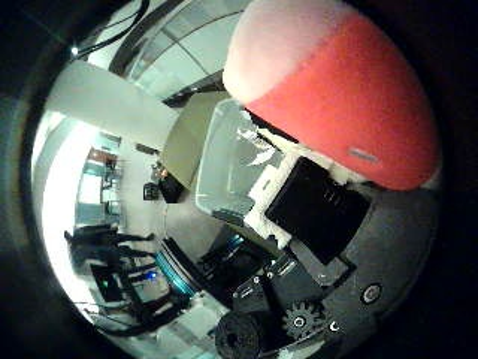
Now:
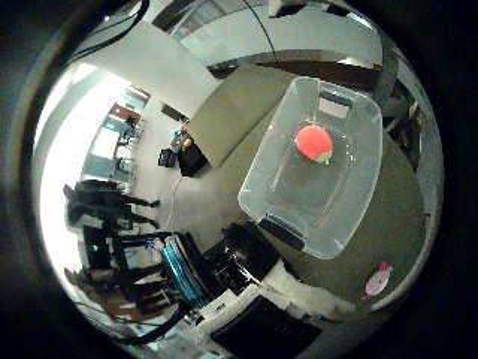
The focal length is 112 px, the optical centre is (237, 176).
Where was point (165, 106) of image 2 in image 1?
[137, 145]
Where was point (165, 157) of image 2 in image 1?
[148, 191]
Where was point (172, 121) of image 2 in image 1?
[147, 157]
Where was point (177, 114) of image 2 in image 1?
[150, 149]
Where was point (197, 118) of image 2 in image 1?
[167, 149]
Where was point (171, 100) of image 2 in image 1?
[140, 137]
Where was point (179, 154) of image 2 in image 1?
[160, 185]
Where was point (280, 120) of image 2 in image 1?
[214, 138]
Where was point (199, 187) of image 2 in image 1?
[184, 211]
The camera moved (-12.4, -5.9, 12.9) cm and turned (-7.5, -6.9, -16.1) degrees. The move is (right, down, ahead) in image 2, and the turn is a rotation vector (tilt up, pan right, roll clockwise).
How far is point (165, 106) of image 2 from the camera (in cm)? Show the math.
In image 1: (137, 145)
Lens distortion: too large to triangulate
Depth ~ 148.0 cm
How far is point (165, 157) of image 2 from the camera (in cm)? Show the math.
In image 1: (148, 191)
Lens distortion: too large to triangulate
Depth ~ 162.4 cm
